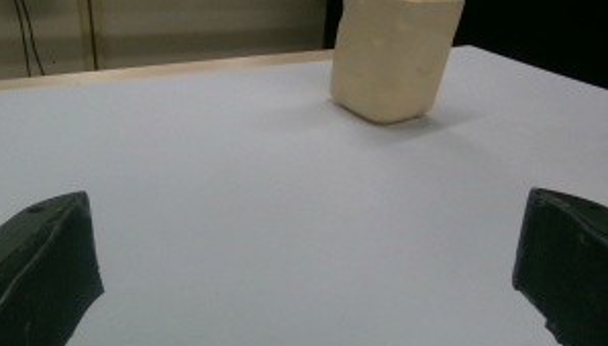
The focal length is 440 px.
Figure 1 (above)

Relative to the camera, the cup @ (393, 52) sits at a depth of 37.3 cm.
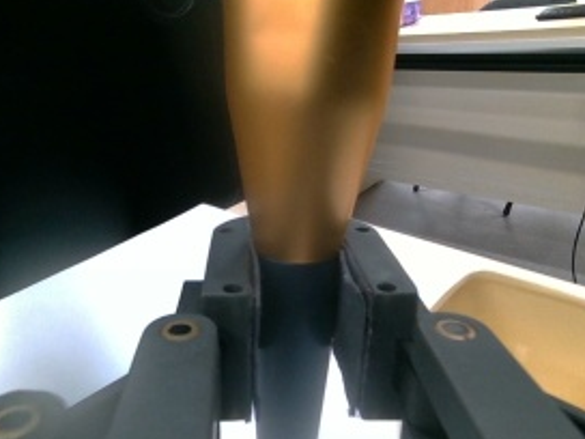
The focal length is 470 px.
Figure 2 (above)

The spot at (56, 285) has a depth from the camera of 47.2 cm.
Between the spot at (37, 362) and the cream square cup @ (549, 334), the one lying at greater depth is the spot at (37, 362).
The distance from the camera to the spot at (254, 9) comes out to 6.1 cm.
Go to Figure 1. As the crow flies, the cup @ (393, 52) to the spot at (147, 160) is 21.5 cm.
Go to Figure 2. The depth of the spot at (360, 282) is 8.0 cm.
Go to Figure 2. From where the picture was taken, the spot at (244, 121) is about 7.1 cm away.
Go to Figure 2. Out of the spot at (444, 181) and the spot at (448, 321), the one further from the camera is the spot at (444, 181).
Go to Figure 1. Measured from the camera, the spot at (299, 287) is 22.4 cm away.
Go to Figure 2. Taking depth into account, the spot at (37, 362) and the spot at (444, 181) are 145.6 cm apart.
